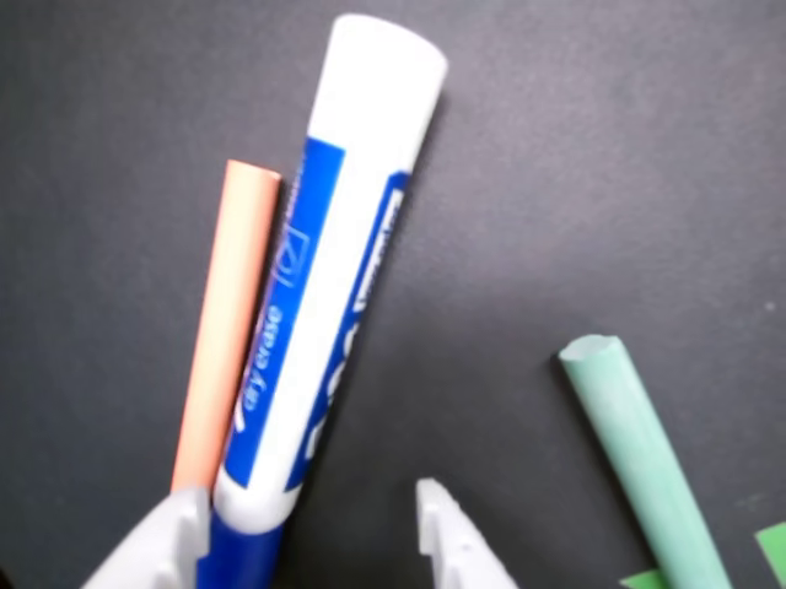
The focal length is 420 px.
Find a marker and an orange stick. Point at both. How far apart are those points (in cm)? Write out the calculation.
Marker: at (332, 307), depth ≈ 6.9 cm
Orange stick: at (227, 331), depth ≈ 8.9 cm
Gap across the image ≈ 2.5 cm
Depth gap = 8.9 - 6.9 = 2.0 cm
Total distance = √(gap across the image² + depth gap²) = √(2.5² + 2.0²) = 3.2 cm
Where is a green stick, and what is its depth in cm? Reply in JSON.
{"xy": [633, 448], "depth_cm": 7.0}
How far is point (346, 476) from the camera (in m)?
0.10
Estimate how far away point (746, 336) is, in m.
0.07
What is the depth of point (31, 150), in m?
0.10
